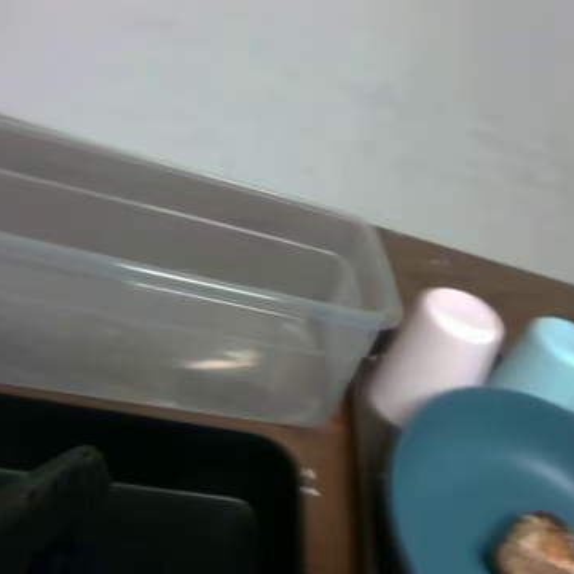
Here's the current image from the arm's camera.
1. With respect to the light-blue cup, does a leftward slide of the gripper in the camera image move it away from it or toward it?
Away from it.
2. If the robot kept only the left half of the image, would the part of the big blue plate @ (495, 453) still be visible?
No.
